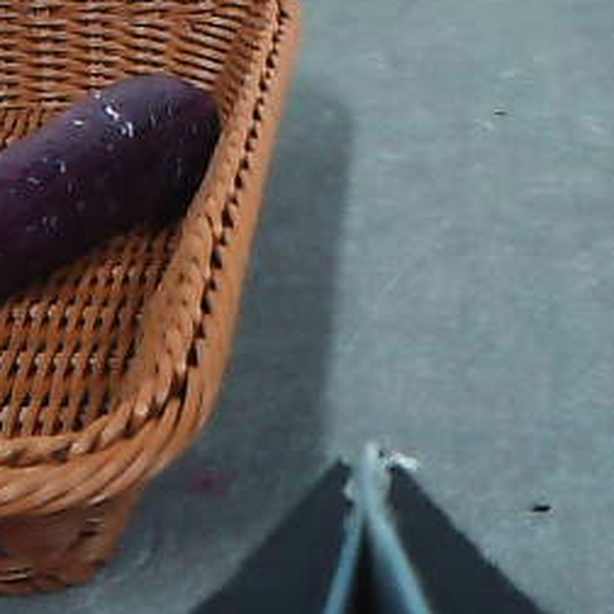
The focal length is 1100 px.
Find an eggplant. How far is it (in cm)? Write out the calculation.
Position in the image: (118, 164)
Endpoints: (5, 149), (62, 264)
Apparent size = sqrt((62 - 5)^2 + (264 - 149)^2) = 128 px
Actual size ≈ 3.9 cm
Depth = focal length * actual size / apparent size = 1100 * 3.9 / 128 = 33.5 cm
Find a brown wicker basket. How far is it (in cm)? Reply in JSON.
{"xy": [42, 410], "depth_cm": 30.0}
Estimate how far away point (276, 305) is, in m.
0.363
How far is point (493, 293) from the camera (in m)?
0.377
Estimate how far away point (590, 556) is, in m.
0.280
